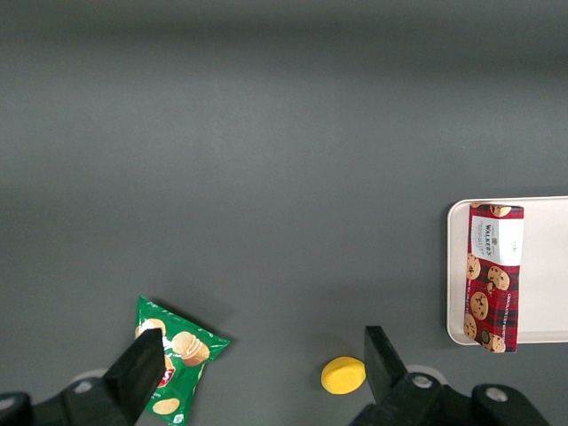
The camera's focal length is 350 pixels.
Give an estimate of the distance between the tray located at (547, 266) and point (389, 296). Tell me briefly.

Looks like 11.3 inches.

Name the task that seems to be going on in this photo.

Sorting items into a tray

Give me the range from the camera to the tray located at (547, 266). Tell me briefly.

Roughly 24.3 inches from the viewpoint.

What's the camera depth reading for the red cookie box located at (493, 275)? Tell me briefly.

Looks like 21.9 inches.

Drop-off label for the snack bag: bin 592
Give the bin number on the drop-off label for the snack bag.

Bin 592

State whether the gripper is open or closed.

The gripper is open.

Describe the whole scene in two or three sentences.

A dark grey surface holds a green snack bag at the lower left and a small round yellow object near the bottom centre. At the right, a red plaid package with cookies pictured on it rests in a pale tray. Two black gripper fingers reach in from the bottom edge.

